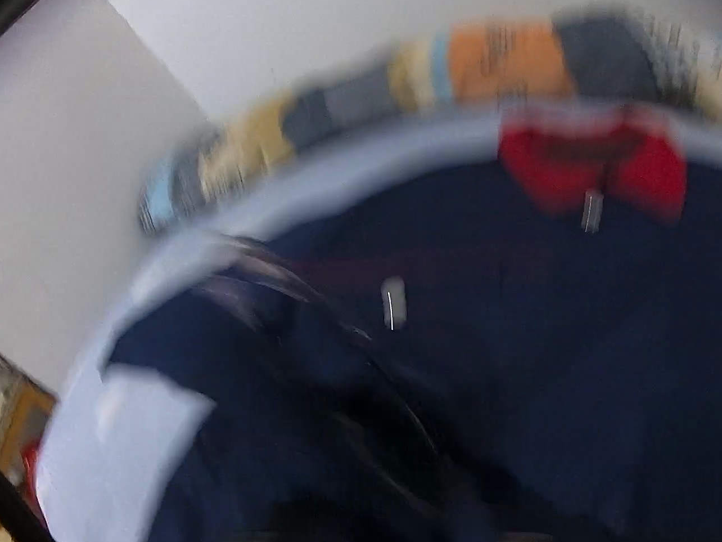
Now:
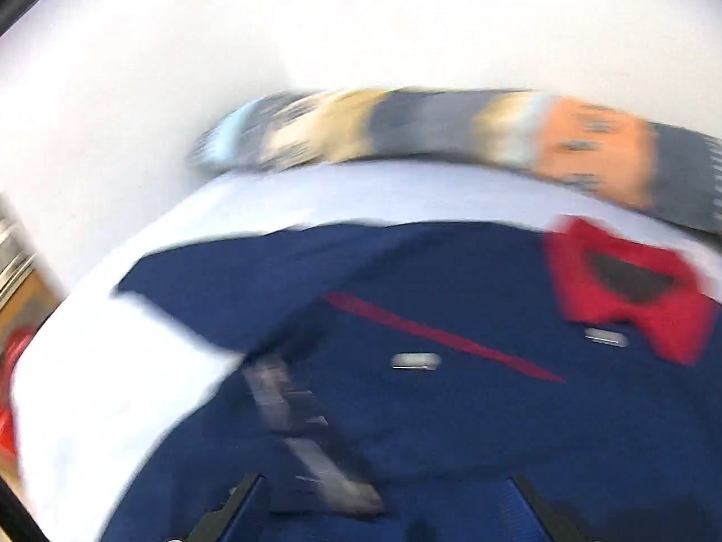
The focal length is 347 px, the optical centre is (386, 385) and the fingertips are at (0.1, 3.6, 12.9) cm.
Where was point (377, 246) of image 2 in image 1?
[335, 225]
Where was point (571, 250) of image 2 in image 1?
[521, 148]
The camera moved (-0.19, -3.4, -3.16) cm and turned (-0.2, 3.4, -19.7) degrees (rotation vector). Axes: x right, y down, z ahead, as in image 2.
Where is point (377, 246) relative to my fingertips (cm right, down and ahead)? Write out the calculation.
Match in image 1: (335, 225)
Lens distortion: too large to triangulate
Estimated depth ≈ 30.3 cm
Right of the camera ≈ -0.9 cm
Down from the camera ≈ -12.8 cm
Offset = (right, down, depth) - fingertips = (-0.9, -12.8, 30.3) - (0.1, 3.6, 12.9) = (-1.0, -16.4, 17.4) cm
Between the fingers? no
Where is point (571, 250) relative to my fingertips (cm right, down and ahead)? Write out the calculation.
Match in image 1: (521, 148)
Lens distortion: too large to triangulate
Estimated depth ≈ 26.4 cm
Right of the camera ≈ 16.7 cm
Down from the camera ≈ -12.1 cm
Offset = (right, down, depth) - fingertips = (16.7, -12.1, 26.4) - (0.1, 3.6, 12.9) = (16.6, -15.7, 13.5) cm
Between the fingers? no
